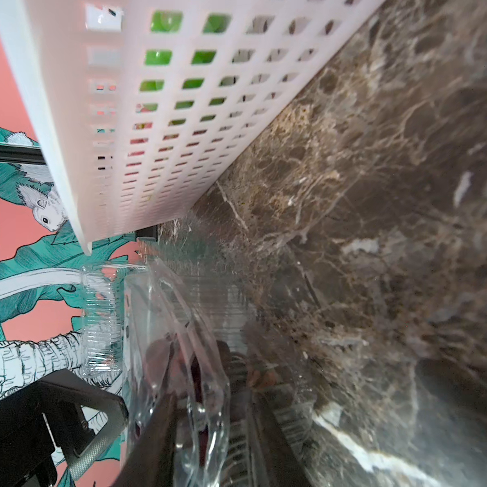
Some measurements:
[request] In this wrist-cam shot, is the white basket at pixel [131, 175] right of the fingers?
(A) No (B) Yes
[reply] (A) No
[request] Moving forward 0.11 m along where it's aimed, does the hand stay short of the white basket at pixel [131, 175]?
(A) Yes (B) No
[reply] (B) No
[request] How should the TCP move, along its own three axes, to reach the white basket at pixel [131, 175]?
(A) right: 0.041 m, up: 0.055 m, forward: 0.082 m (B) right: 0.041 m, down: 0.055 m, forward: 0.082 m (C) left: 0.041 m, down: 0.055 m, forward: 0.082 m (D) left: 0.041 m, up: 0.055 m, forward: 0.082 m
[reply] (D) left: 0.041 m, up: 0.055 m, forward: 0.082 m
